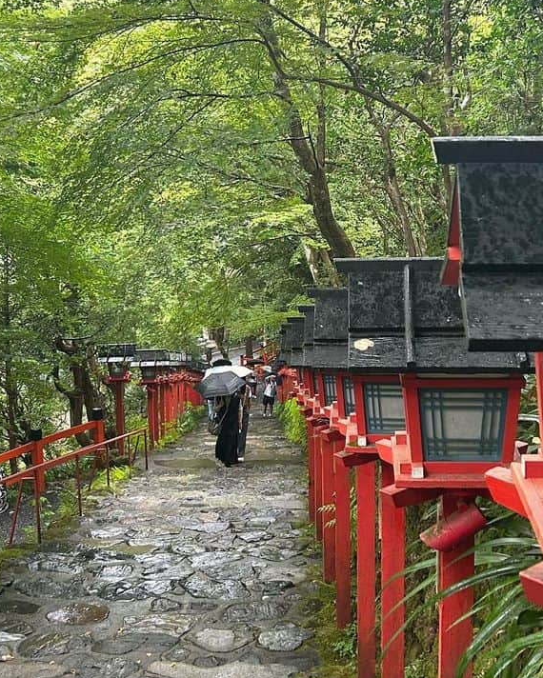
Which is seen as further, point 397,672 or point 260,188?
point 260,188

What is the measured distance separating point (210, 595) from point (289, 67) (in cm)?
525

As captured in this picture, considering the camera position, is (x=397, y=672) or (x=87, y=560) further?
(x=87, y=560)

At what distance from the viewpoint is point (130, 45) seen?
8191mm

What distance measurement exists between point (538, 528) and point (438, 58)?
7.82m

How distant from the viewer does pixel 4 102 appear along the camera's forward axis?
749 centimetres

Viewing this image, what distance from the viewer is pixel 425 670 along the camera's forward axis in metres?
5.17

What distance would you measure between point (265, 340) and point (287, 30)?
96.3ft

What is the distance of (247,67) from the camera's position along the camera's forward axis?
7.30 metres

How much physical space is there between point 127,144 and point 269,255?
1092 cm

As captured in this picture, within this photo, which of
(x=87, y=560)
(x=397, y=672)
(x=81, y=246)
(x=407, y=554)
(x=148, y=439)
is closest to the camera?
(x=397, y=672)

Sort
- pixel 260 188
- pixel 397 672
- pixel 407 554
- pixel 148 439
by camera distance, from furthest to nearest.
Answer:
pixel 148 439 > pixel 260 188 > pixel 407 554 > pixel 397 672

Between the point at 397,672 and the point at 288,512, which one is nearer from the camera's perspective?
the point at 397,672

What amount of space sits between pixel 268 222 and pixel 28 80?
545cm

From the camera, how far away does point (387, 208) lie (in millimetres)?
12421

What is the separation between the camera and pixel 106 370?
1844 cm

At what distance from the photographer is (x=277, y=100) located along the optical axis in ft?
25.1

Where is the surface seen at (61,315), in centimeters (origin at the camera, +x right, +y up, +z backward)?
(-339, 40, -1256)

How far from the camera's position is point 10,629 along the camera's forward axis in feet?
22.9

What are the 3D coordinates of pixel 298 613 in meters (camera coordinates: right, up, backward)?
(0.27, -2.60, -7.42)

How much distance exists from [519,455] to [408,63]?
4.35m

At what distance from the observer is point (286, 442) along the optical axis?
21050 millimetres

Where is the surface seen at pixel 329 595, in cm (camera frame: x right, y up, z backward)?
(59, -257, -784)
